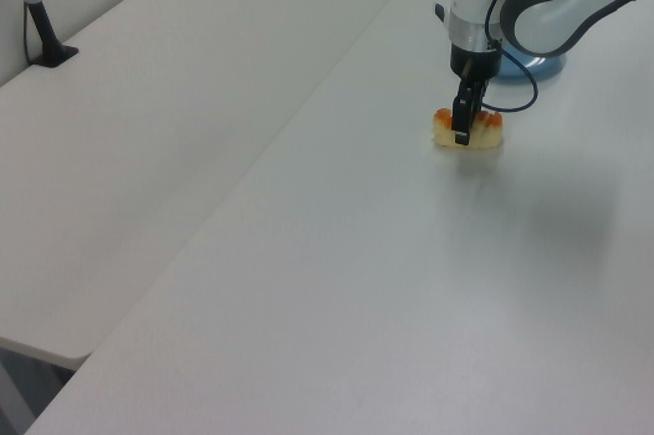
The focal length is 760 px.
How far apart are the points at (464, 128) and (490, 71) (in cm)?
9.4
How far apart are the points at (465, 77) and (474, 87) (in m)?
0.020
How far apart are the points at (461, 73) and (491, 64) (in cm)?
4.5
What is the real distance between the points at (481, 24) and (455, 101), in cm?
12.5
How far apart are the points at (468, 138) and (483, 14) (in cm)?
22.0
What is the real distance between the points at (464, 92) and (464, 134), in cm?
7.6
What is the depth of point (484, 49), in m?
1.044
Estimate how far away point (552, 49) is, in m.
0.918
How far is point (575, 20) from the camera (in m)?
0.893
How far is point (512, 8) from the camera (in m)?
0.911
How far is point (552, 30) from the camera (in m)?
0.898
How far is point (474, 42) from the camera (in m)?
1.039
